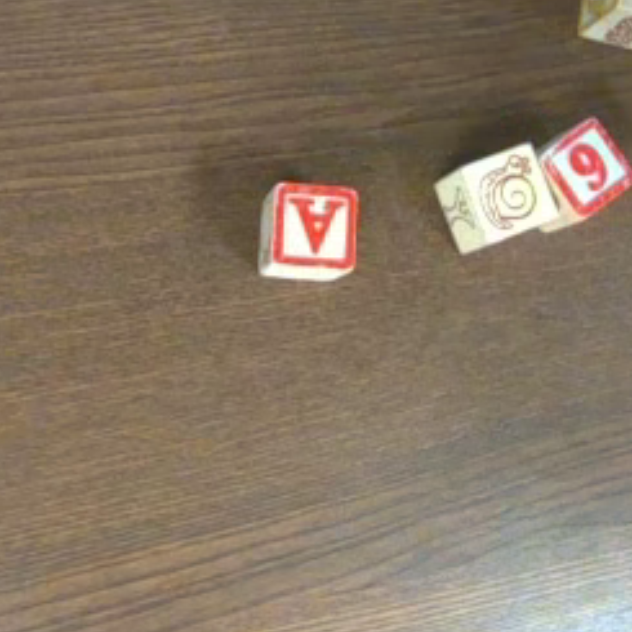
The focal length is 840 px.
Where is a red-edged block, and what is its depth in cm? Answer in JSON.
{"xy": [313, 212], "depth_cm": 29.6}
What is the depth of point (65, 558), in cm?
30.5
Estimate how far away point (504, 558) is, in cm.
33.0
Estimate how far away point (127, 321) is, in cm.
31.4
